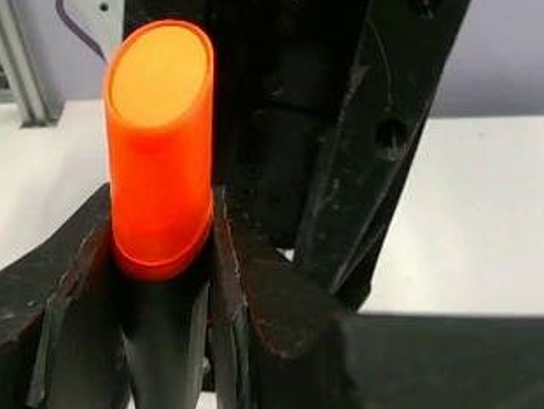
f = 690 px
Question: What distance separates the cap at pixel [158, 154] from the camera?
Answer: 9.8 centimetres

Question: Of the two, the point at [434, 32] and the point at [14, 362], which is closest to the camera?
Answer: the point at [14, 362]

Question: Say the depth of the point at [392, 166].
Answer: 17.3 centimetres

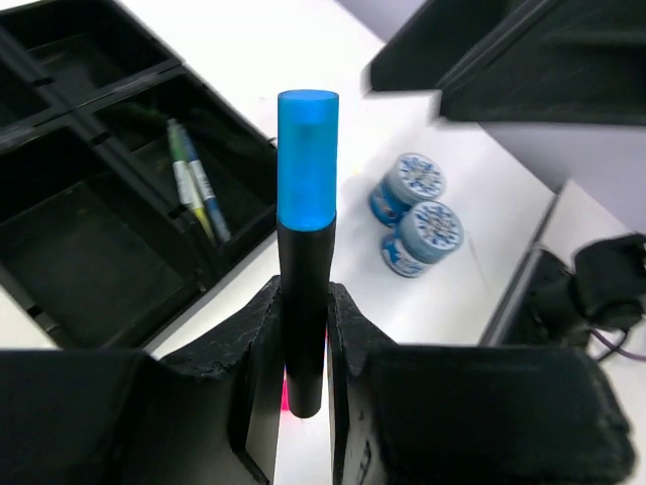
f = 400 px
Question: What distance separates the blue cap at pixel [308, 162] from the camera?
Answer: 10.0 centimetres

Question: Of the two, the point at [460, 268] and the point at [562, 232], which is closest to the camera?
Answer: the point at [460, 268]

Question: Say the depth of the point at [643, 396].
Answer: 51.5 centimetres

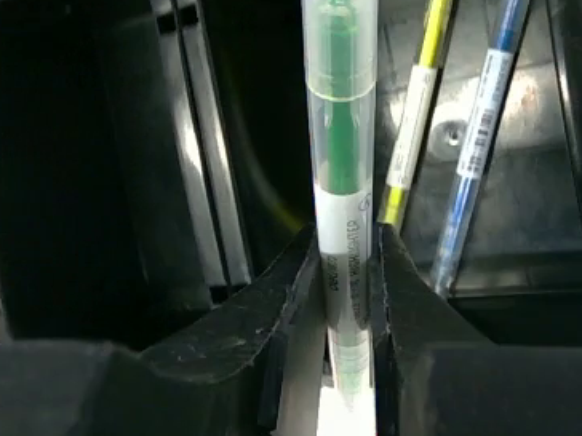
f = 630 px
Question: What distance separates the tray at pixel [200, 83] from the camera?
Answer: 19.8 centimetres

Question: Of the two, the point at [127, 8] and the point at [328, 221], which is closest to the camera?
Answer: the point at [328, 221]

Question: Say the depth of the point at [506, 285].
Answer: 24.0 centimetres

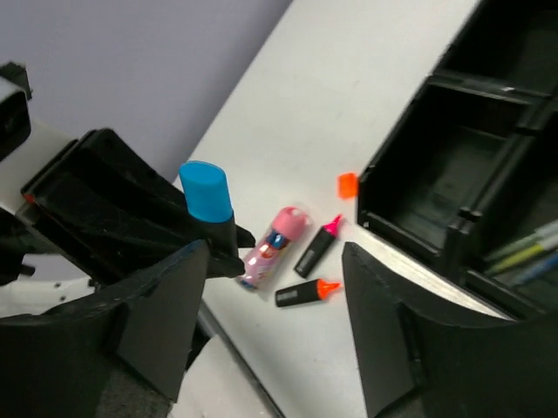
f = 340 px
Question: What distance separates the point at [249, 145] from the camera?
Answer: 64.2 centimetres

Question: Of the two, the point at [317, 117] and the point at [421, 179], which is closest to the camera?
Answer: the point at [421, 179]

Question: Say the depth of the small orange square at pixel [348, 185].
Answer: 47.2 centimetres

